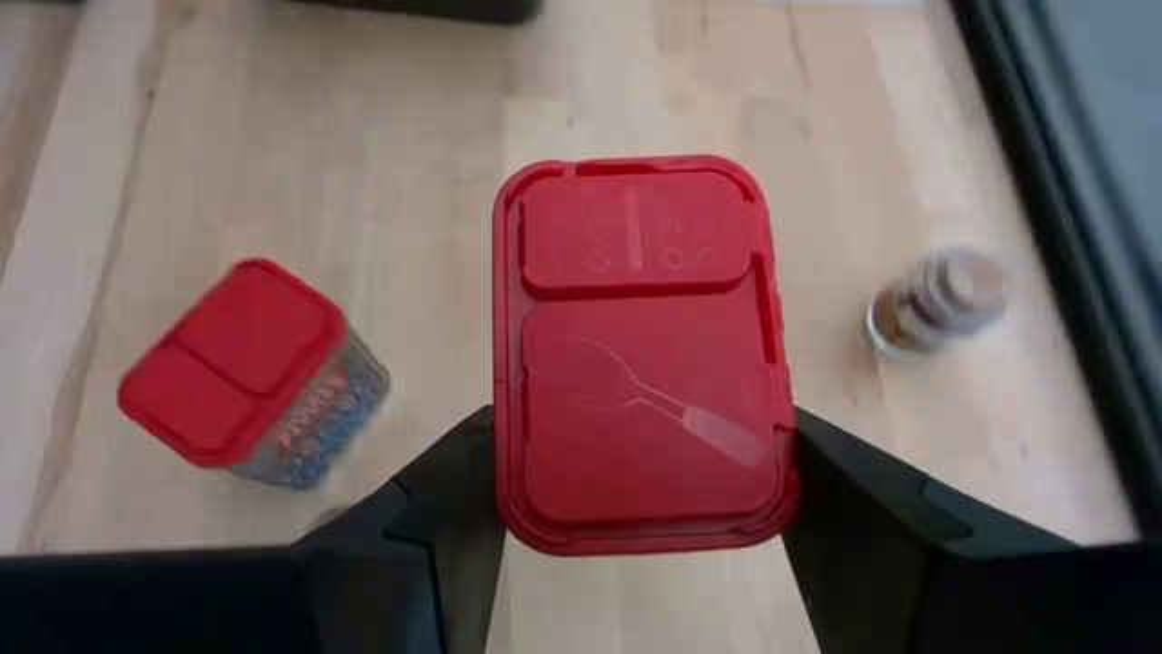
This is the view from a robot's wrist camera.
### Determine whether the lid at (647, 409) is wider than 110 mm.
No.

